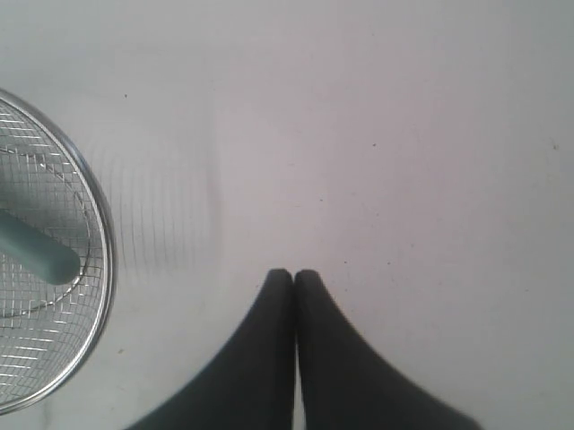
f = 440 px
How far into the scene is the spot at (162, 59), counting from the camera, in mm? 280 millimeters from the camera.
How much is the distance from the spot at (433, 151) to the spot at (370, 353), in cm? My estimate is 20.7 centimeters.
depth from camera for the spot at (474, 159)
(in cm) Maybe 26.3 centimeters.
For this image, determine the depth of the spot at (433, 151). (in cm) It's 26.5 centimeters away.
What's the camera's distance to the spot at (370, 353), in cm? The spot at (370, 353) sits about 7.9 centimeters away.
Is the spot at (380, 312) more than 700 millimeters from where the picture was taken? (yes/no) no
